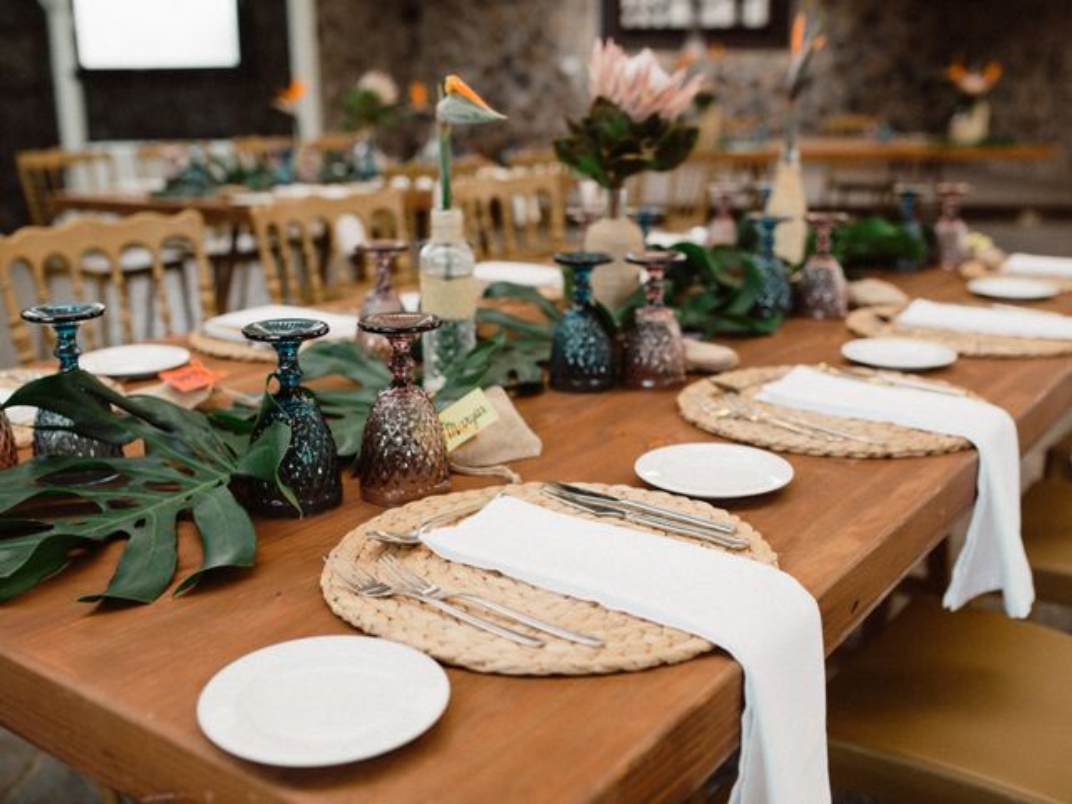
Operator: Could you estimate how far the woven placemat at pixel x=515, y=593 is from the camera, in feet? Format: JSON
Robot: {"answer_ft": 4.2}
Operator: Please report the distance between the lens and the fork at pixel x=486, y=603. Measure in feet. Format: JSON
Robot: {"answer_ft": 4.1}
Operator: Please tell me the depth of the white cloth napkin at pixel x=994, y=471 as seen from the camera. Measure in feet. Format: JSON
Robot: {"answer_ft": 5.4}
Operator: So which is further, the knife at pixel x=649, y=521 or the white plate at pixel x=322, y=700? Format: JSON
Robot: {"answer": "knife"}
